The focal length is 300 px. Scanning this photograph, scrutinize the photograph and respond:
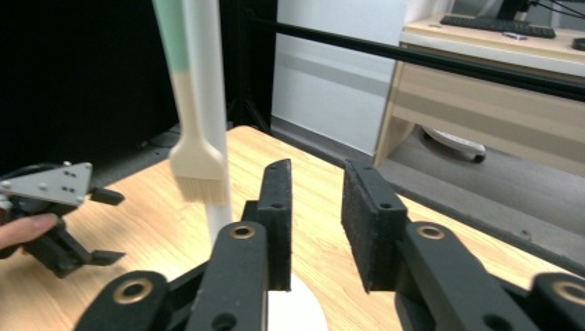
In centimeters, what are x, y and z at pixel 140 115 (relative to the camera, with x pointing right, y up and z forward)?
(-75.6, 25.6, 149.1)

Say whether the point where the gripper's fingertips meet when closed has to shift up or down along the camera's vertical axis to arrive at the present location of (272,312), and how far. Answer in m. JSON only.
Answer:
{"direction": "down", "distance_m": 0.162}

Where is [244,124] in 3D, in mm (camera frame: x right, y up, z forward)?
(-250, 224, 1618)

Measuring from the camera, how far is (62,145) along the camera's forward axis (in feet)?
4.18

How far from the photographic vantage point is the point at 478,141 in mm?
1259

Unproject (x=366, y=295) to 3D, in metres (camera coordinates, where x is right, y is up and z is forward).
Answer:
(0.096, -0.166, 0.382)

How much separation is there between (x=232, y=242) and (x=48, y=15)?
1.42m

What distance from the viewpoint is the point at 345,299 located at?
37.6 centimetres

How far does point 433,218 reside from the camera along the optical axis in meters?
0.50

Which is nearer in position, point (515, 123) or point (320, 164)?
point (320, 164)

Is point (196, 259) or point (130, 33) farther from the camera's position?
point (130, 33)

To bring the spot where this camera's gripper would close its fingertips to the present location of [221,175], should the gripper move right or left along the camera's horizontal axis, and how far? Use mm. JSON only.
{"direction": "left", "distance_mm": 52}

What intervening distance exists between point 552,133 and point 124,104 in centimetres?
178.0

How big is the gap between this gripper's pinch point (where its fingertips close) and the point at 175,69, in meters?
0.09

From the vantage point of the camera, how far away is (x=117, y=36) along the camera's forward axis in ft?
4.13

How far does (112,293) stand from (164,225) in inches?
17.44

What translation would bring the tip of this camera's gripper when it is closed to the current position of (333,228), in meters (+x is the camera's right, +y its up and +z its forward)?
(0.058, -0.090, 0.363)

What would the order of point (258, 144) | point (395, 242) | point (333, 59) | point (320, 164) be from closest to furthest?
point (395, 242) < point (320, 164) < point (258, 144) < point (333, 59)

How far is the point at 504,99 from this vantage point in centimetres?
113.5

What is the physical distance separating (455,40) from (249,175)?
40.39 inches

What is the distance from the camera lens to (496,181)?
153.5cm

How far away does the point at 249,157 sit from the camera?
62.3cm

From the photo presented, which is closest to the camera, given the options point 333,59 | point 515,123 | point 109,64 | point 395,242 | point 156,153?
point 395,242

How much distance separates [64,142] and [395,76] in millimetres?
1474

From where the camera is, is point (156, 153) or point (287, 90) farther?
point (287, 90)

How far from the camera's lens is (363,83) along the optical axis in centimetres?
145.6

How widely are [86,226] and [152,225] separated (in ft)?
0.32
